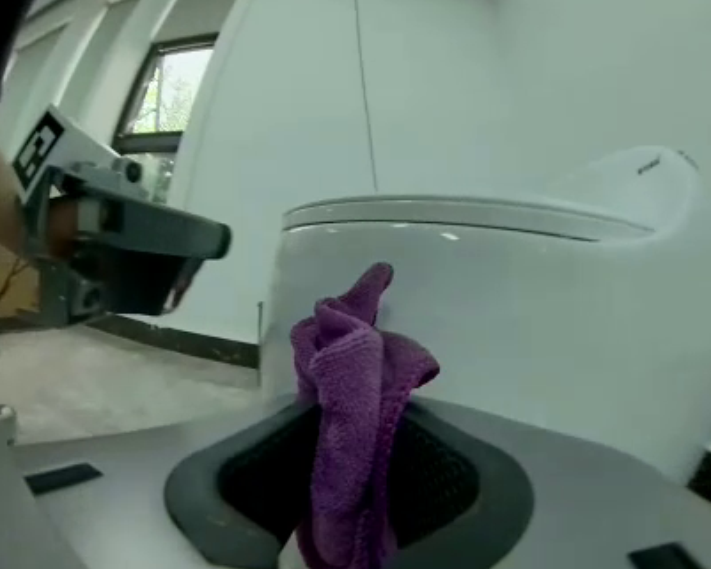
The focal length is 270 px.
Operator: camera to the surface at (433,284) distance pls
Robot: I'd estimate 6.5 inches.
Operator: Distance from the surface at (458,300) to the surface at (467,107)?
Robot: 48.8 inches or so.
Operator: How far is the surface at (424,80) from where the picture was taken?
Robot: It's about 39.4 inches away.
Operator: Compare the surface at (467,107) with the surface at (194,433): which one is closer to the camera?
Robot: The surface at (194,433) is closest.
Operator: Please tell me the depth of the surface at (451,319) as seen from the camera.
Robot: Approximately 6.4 inches.
